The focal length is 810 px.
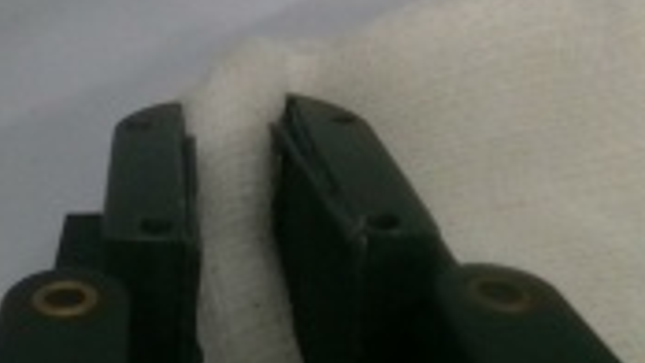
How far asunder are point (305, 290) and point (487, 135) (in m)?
0.033

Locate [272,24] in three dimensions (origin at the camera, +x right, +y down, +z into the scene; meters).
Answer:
(-0.008, -0.026, 0.132)

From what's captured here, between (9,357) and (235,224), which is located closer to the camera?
(9,357)

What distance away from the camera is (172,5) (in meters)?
0.128

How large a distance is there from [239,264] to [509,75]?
4.0 cm

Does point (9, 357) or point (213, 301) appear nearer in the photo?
point (9, 357)

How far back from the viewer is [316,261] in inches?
3.11

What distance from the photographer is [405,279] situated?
2.81 inches

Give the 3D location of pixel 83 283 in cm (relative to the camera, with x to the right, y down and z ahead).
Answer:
(-2.0, 0.9, 6.6)

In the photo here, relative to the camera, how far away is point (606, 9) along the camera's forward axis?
0.110 metres

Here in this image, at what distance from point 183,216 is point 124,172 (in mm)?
10

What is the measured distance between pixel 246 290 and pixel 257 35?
0.177ft

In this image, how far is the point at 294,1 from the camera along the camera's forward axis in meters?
0.134

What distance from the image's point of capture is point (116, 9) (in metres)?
0.126

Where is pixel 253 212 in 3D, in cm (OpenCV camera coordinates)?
(-0.8, 0.4, 9.4)

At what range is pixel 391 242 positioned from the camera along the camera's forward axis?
0.070m

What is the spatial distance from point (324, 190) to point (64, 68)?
0.060 metres

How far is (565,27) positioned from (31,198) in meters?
0.075

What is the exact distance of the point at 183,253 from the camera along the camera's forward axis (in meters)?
0.070

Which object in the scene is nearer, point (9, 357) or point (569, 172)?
point (9, 357)

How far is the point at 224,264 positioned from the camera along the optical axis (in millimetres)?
91
